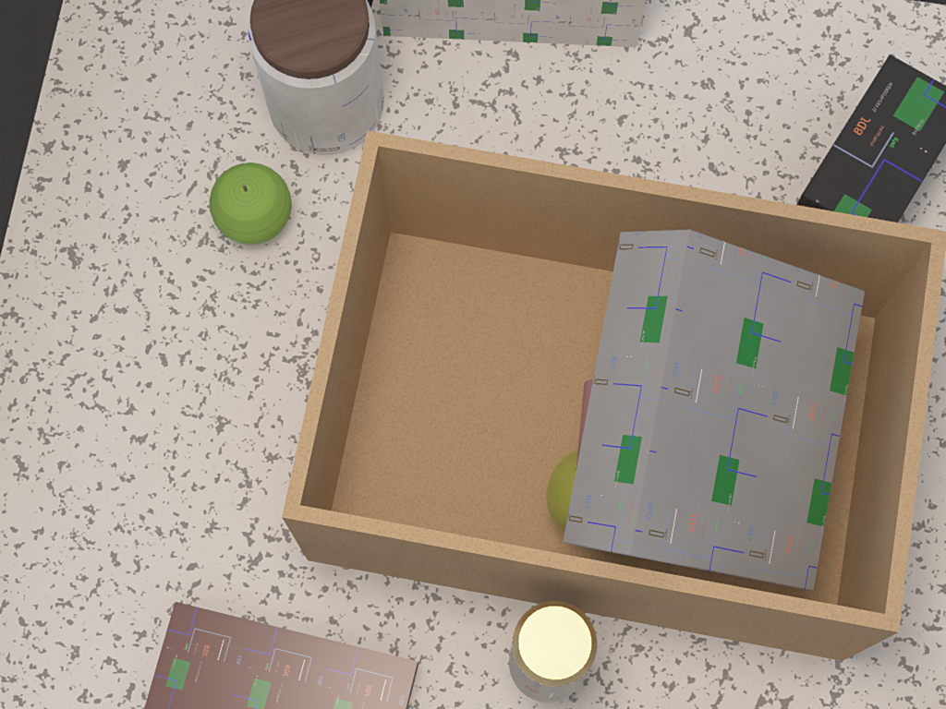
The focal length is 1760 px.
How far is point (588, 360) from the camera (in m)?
1.280
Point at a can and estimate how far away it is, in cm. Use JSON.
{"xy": [551, 651], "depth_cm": 109.4}
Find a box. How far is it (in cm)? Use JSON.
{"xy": [714, 409], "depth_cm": 108.0}
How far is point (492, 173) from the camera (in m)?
1.154
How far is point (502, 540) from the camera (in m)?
1.245
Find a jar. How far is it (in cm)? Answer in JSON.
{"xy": [318, 70], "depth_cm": 118.8}
